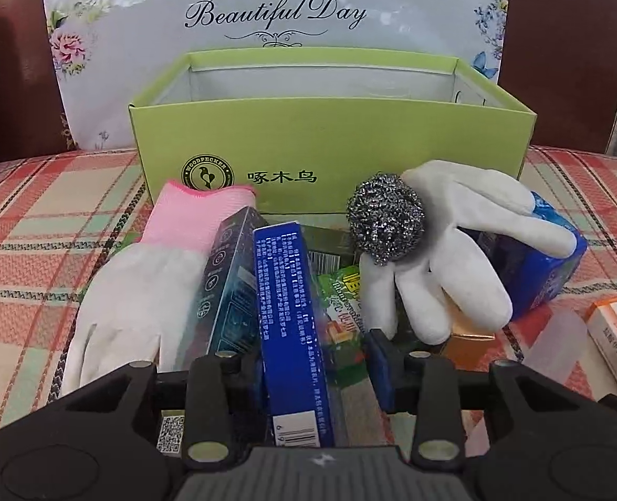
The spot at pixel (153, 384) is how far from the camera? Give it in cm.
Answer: Depth: 8.8 centimetres.
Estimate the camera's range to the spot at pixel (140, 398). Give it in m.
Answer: About 0.077 metres.
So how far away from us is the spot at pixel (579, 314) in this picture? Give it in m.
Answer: 0.213 metres, roughly.
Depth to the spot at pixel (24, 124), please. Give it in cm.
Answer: It's about 36.2 centimetres away.
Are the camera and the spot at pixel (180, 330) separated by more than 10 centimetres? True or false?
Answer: True
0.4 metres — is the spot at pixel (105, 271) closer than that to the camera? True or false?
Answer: True
